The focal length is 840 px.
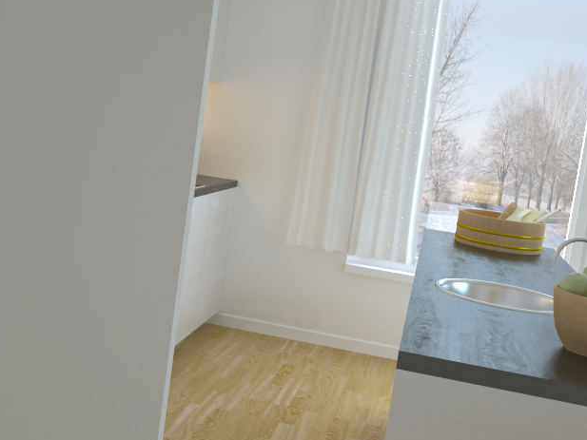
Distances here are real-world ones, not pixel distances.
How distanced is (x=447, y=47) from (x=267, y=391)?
234 cm

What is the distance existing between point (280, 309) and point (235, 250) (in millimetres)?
471

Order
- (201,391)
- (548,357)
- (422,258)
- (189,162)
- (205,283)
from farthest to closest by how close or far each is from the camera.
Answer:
(205,283)
(201,391)
(422,258)
(548,357)
(189,162)

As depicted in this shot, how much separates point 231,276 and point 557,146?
2.14 meters

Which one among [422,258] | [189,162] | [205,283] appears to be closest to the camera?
[189,162]

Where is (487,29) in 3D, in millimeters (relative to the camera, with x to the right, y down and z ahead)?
(1155, -1138, 5092)

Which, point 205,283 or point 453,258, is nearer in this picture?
point 453,258

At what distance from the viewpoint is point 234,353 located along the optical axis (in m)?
4.90

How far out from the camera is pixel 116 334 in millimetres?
954

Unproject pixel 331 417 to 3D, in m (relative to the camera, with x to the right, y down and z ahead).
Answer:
(0.18, 0.95, 4.09)

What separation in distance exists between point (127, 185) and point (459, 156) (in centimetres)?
444

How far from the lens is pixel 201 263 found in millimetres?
4793

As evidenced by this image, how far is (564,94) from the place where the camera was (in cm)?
506

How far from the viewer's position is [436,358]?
1796mm

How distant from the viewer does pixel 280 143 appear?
5.28m

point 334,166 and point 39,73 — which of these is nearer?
point 39,73

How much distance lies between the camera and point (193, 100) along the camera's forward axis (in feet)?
2.99

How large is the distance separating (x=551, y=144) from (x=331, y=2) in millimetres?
1558

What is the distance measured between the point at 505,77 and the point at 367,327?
173cm

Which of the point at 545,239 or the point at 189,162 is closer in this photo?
the point at 189,162

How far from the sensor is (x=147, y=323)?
947 millimetres

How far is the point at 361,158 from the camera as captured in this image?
5.15 meters

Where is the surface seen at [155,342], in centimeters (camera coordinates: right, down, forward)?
(-16, 14, 95)
